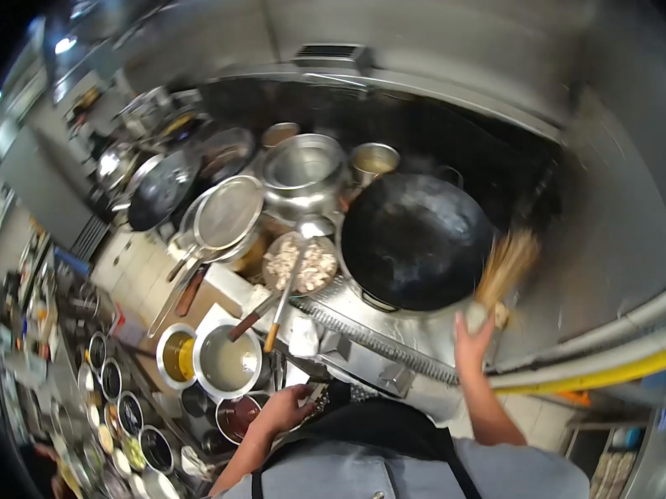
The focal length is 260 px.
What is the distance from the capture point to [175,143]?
1242 millimetres

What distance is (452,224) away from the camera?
2.423ft

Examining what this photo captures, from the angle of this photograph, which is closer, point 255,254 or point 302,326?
point 302,326

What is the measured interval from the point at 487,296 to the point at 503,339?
0.24m

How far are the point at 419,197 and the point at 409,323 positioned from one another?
0.40 metres

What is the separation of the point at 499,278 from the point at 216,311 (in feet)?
3.29

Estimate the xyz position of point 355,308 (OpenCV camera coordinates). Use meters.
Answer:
(0.068, 0.182, 0.768)

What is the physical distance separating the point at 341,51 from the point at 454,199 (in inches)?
25.78

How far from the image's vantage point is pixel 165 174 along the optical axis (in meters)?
0.97

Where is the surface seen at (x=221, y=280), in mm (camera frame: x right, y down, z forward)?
(-379, 101, 803)

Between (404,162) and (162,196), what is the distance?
1041 mm

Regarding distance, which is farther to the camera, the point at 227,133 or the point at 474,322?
the point at 227,133

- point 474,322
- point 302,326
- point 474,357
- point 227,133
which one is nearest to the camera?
point 474,357

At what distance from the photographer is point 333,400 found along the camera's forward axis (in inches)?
48.21

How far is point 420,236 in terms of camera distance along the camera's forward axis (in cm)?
75.3

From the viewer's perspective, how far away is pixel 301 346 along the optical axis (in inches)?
24.41

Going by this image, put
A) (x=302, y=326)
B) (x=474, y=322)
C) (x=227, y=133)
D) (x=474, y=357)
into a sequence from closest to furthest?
(x=474, y=357) < (x=474, y=322) < (x=302, y=326) < (x=227, y=133)

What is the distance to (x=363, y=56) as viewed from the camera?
0.75m

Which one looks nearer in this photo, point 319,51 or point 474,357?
point 474,357

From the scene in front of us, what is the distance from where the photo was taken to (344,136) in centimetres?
94.8

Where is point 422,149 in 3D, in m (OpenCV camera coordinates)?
(0.308, -0.357, 0.814)

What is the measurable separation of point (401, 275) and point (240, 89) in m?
1.22

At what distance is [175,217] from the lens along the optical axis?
0.86 metres
